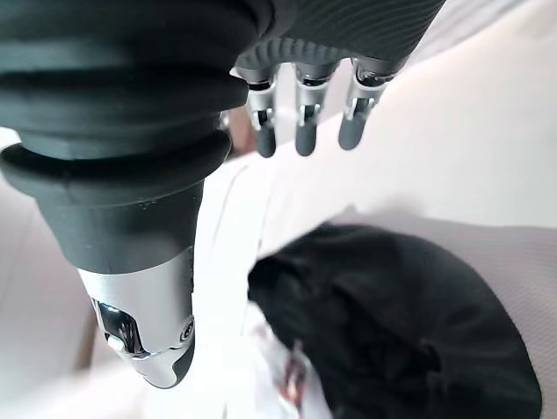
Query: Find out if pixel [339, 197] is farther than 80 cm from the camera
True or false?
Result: false
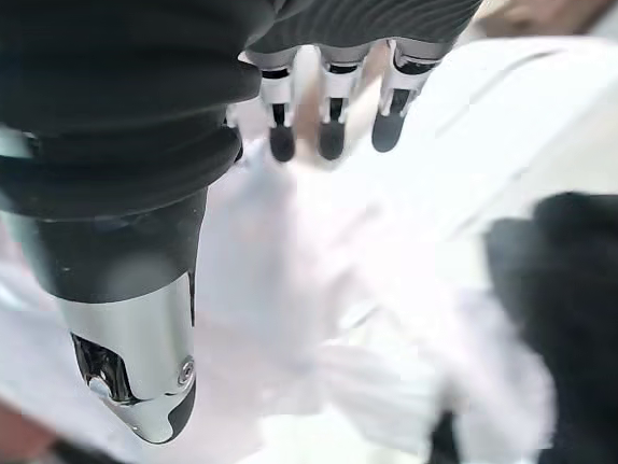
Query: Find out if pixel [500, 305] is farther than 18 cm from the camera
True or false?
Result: true
